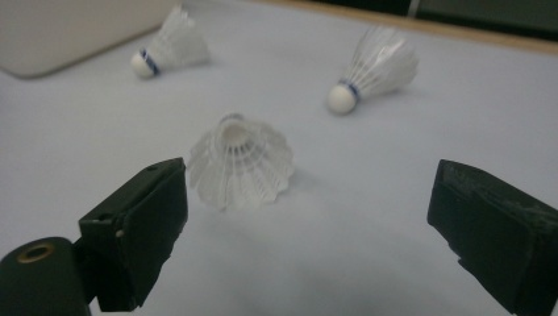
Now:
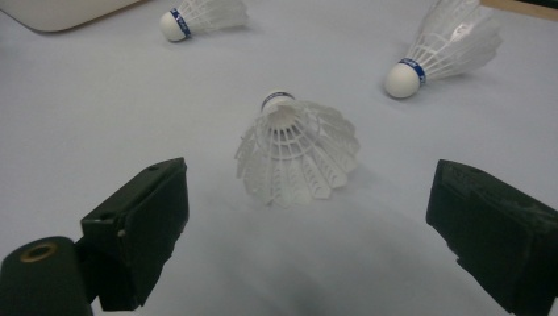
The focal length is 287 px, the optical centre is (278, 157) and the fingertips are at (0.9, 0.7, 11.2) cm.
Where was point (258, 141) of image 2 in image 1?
[213, 157]
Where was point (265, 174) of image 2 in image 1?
[219, 185]
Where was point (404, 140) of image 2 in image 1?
[345, 149]
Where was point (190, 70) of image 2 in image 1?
[158, 102]
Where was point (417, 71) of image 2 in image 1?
[353, 89]
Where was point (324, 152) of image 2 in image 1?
[270, 162]
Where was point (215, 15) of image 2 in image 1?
[180, 52]
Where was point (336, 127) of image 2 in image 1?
[274, 139]
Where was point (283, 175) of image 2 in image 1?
[236, 186]
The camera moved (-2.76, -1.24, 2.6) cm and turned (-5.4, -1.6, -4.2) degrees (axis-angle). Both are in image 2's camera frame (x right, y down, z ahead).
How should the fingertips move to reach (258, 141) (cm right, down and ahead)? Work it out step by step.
In image 1: (213, 157)
Lens distortion: small
With the camera's turn undone = (213, 157) rotated by (5.4, 1.6, 4.2) degrees = (222, 125)
Parallax in x = 222 - 258 = -36 px
Pixels from centre = 222 - 278 = -56 px
Depth = (focal length * move right - pixels from centre * move ahead) / parallax = (287 * (-2.76) - (-56) * 2.6) / (-36) = (-792.12 - (-145.6)) / (-36) = -646.52 / (-36) = 18.0 cm
Right of the camera = (x - centre x) * depth / focal length = (258 - 278) * 18.0 / 287 = -1.3 cm
Down from the camera = (y - centre y) * depth / focal length = (141 - 157) * 18.0 / 287 = -1.0 cm
From the fingertips = (right, down, depth) - fingertips = (-1.3, -1.0, 18.0) - (0.9, 0.7, 11.2) = (-2.2, -1.7, 6.8) cm
Between the fingers? no
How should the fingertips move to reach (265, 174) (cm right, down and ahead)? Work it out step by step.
In image 1: (219, 185)
Lens distortion: small
With the camera's turn undone = (219, 185) rotated by (5.4, 1.6, 4.2) degrees = (227, 154)
Parallax in x = 227 - 265 = -38 px
Pixels from centre = 227 - 278 = -51 px
Depth = (focal length * move right - pixels from centre * move ahead) / parallax = (287 * (-2.76) - (-51) * 2.6) / (-38) = (-792.12 - (-132.6)) / (-38) = -659.52 / (-38) = 17.4 cm
Right of the camera = (x - centre x) * depth / focal length = (265 - 278) * 17.4 / 287 = -0.8 cm
Down from the camera = (y - centre y) * depth / focal length = (174 - 157) * 17.4 / 287 = 1.0 cm
From the fingertips = (right, down, depth) - fingertips = (-0.8, 1.0, 17.4) - (0.9, 0.7, 11.2) = (-1.7, 0.3, 6.2) cm
Between the fingers? no
